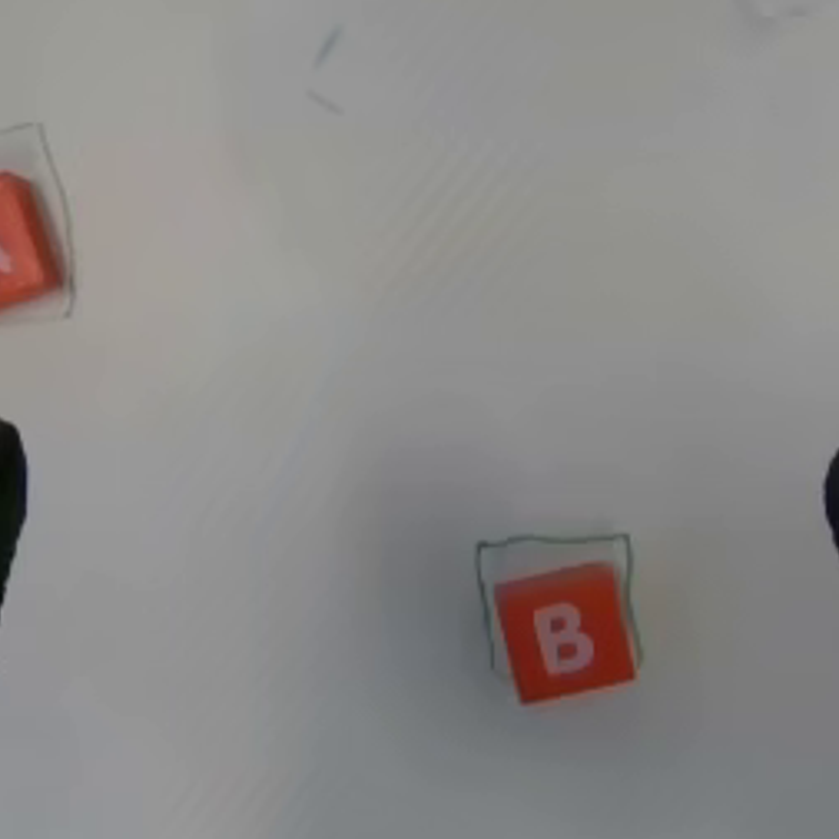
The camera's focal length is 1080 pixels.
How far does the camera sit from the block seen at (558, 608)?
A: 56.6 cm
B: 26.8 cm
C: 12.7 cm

B

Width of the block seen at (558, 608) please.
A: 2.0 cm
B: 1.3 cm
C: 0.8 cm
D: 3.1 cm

D

